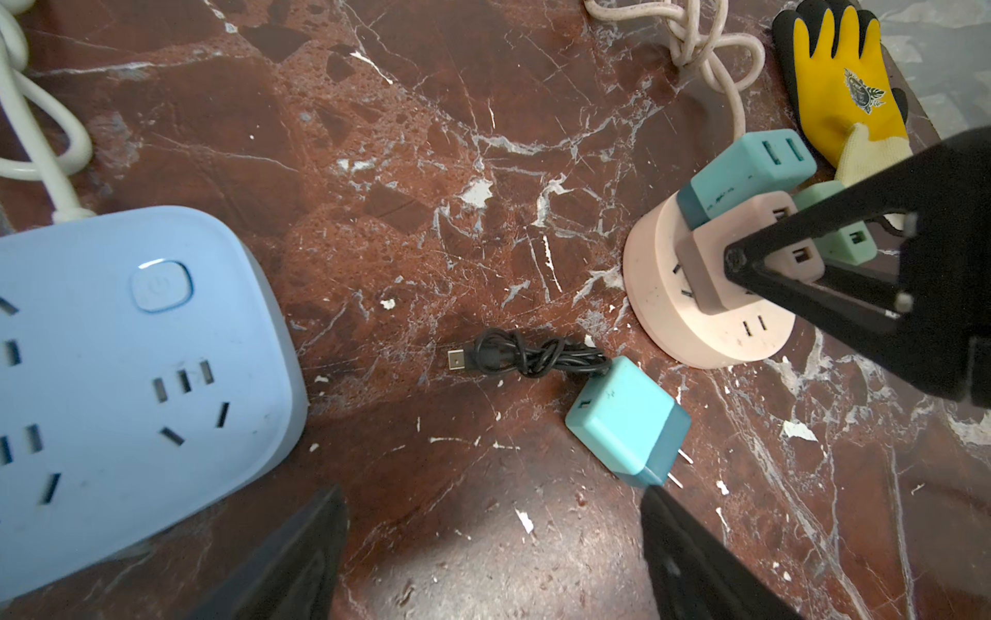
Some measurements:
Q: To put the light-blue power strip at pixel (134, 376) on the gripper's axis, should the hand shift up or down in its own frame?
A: For pointing at the light-blue power strip at pixel (134, 376), the required vertical shift in the gripper's frame is up.
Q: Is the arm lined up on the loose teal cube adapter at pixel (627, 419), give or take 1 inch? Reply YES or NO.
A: NO.
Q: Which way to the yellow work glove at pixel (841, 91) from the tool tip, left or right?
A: That's right.
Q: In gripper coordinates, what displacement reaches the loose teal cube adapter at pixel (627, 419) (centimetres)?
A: It's 6.2 centimetres to the right, 2.5 centimetres down and 5.7 centimetres forward in the gripper's frame.
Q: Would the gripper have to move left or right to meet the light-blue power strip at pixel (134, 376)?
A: That's left.
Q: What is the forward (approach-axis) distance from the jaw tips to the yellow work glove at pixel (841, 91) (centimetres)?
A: About 27.7 centimetres.
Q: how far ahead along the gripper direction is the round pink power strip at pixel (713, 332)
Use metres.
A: Around 0.095 metres forward.
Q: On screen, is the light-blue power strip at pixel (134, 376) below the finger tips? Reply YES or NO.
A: NO.
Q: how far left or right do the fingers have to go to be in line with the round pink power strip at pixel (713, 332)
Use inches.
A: Approximately 4.6 inches to the right.
